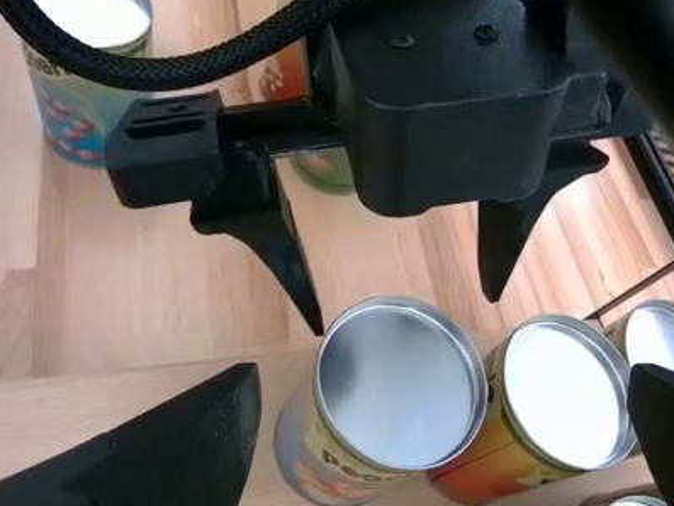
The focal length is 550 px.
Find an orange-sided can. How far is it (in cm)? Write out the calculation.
Position in the image: (554, 435)
Edges: (504, 341), (546, 483)
Size in the image = sqrt((546 - 504)^2 + (483 - 341)^2) = 148 px
Actual size ≈ 6.1 cm
Distance = focal length * actual size / size in the image = 550 * 6.1 / 148 = 22.7 cm
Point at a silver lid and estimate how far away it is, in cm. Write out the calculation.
Position in the image: (566, 367)
Edges: (562, 316), (573, 467)
Size in the image = sqrt((573 - 562)^2 + (467 - 316)^2) = 151 px
Actual size ≈ 6.7 cm
Distance = focal length * actual size / size in the image = 550 * 6.7 / 151 = 24.4 cm
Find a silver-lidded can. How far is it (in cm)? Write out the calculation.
Position in the image: (384, 418)
Edges: (334, 324), (412, 476)
Size in the image = sqrt((412 - 334)^2 + (476 - 324)^2) = 171 px
Actual size ≈ 6.1 cm
Distance = focal length * actual size / size in the image = 550 * 6.1 / 171 = 19.6 cm
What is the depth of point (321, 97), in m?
0.17
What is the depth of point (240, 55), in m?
0.13
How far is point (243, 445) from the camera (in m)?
0.10
